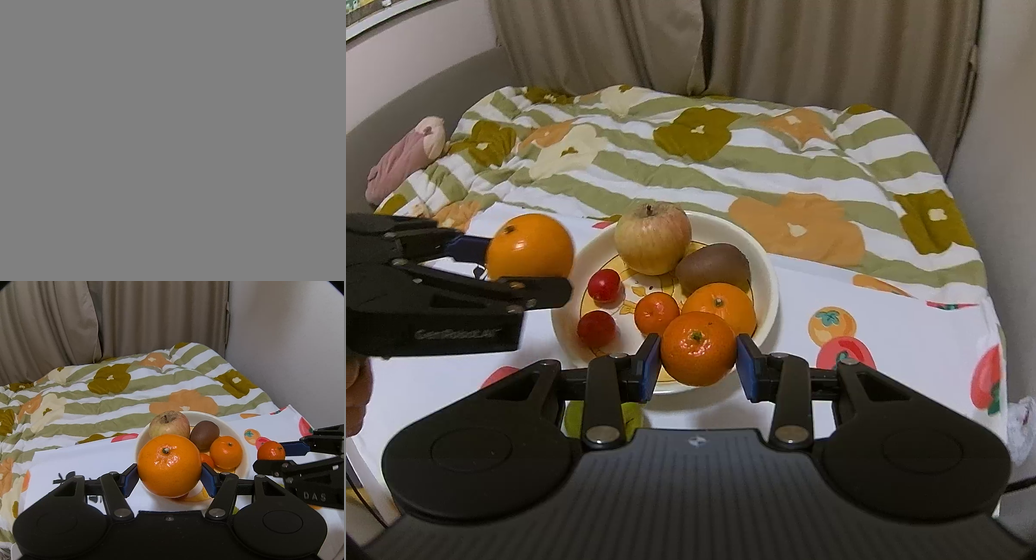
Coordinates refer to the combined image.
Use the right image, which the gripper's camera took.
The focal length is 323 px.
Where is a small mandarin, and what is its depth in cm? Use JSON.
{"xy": [697, 348], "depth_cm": 12.6}
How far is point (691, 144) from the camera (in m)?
0.854
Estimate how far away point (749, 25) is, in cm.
93.2
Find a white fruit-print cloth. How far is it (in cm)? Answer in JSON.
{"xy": [886, 328], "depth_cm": 26.5}
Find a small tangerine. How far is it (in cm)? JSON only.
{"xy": [656, 311], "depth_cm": 25.2}
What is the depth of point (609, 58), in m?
1.150
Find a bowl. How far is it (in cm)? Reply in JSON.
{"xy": [771, 283], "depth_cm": 26.7}
